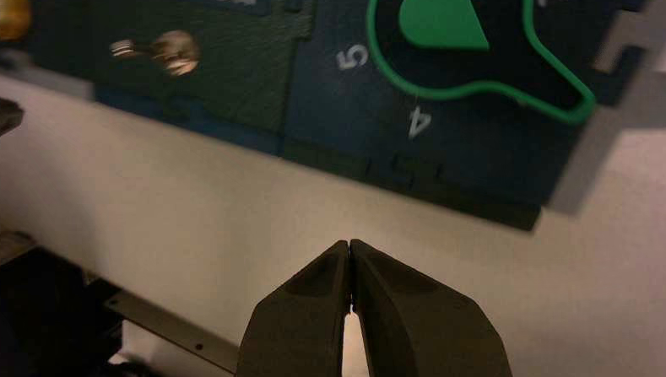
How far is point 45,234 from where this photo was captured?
13.93 inches

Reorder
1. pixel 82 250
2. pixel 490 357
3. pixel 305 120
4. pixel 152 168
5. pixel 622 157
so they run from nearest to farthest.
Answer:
pixel 490 357
pixel 305 120
pixel 622 157
pixel 152 168
pixel 82 250

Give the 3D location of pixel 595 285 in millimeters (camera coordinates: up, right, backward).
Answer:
(-57, 153, -210)

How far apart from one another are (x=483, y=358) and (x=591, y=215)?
17.2 centimetres

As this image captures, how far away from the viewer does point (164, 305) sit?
33.3 cm

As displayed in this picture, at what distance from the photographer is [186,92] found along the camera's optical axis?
0.152 m

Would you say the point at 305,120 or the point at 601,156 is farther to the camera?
the point at 601,156

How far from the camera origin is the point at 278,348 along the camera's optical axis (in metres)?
0.070

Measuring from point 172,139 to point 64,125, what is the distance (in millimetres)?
112

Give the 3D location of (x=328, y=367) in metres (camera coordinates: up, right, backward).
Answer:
(-0.035, -0.001, -0.069)

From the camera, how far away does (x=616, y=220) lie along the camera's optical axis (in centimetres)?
19.6

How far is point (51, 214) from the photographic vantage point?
34.2cm

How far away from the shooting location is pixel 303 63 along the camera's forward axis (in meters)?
0.134

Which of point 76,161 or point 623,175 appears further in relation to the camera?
point 76,161

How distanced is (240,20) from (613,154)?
0.192 metres

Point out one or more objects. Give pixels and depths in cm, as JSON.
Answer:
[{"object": "knob", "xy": [443, 18], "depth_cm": 11.5}]

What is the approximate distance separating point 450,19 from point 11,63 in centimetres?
20.6

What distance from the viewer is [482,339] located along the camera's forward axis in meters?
0.071
